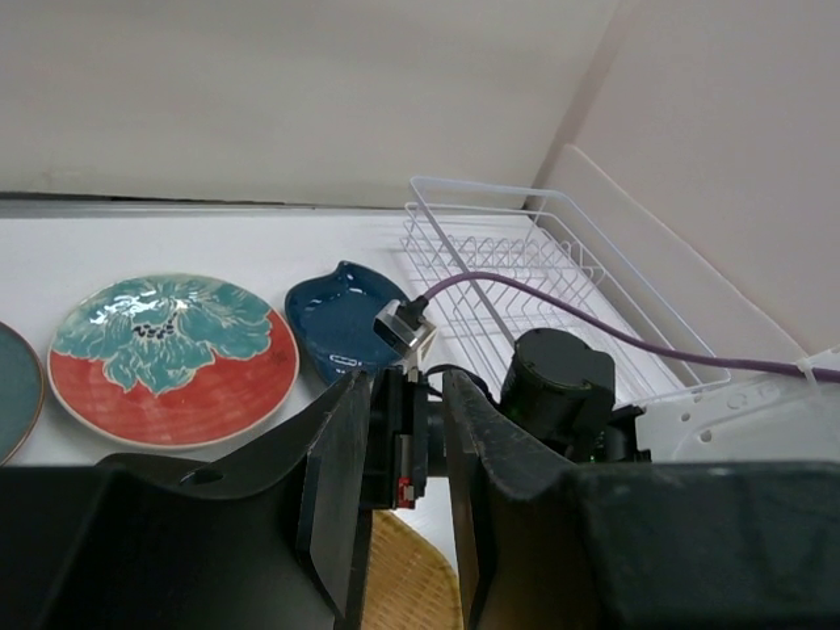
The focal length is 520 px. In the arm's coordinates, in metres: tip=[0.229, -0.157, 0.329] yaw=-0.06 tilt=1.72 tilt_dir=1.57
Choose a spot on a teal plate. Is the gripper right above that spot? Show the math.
Teal plate: at (21, 373)
Spot straight below the gripper: below the picture
Error right in the picture ≈ -0.237 m
Error up in the picture ≈ 0.180 m
Picture right, in the arm's axes = (cos(yaw), sin(yaw)) = (cos(-0.06), sin(-0.06)) = (0.998, -0.060)
Picture up, in the arm's axes = (-sin(yaw), cos(yaw)) = (0.060, 0.998)
Move = error right × picture right + error up × picture up = -0.237 × (0.998, -0.060) + 0.180 × (0.060, 0.998) = (-0.226, 0.194) m
Target = tip + move = (0.229, -0.157) + (-0.226, 0.194) = (0.003, 0.037) m
Length of the move = √((-0.226)² + 0.194²) = 0.298 m
Lined up (within 0.02 m)? 0.298 ≥ 0.02, so no
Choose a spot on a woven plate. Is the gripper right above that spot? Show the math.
Woven plate: at (412, 593)
Spot straight below the gripper: below the picture
Error right in the picture ≈ 0.108 m
Error up in the picture ≈ 0.063 m
Picture right, in the arm's axes = (cos(yaw), sin(yaw)) = (cos(-0.06), sin(-0.06)) = (0.998, -0.060)
Picture up, in the arm's axes = (-sin(yaw), cos(yaw)) = (0.060, 0.998)
Move = error right × picture right + error up × picture up = 0.108 × (0.998, -0.060) + 0.063 × (0.060, 0.998) = (0.112, 0.056) m
Target = tip + move = (0.229, -0.157) + (0.112, 0.056) = (0.341, -0.101) m
Length of the move = √(0.112² + 0.056²) = 0.125 m
Lined up (within 0.02 m)? 0.125 ≥ 0.02, so no
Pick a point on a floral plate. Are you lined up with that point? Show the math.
Floral plate: at (164, 361)
Spot straight below the gripper: below the picture
Error right in the picture ≈ -0.145 m
Error up in the picture ≈ 0.236 m
Picture right, in the arm's axes = (cos(yaw), sin(yaw)) = (cos(-0.06), sin(-0.06)) = (0.998, -0.060)
Picture up, in the arm's axes = (-sin(yaw), cos(yaw)) = (0.060, 0.998)
Move = error right × picture right + error up × picture up = -0.145 × (0.998, -0.060) + 0.236 × (0.060, 0.998) = (-0.131, 0.244) m
Target = tip + move = (0.229, -0.157) + (-0.131, 0.244) = (0.098, 0.087) m
Length of the move = √((-0.131)² + 0.244²) = 0.277 m
Lined up (within 0.02 m)? 0.277 ≥ 0.02, so no
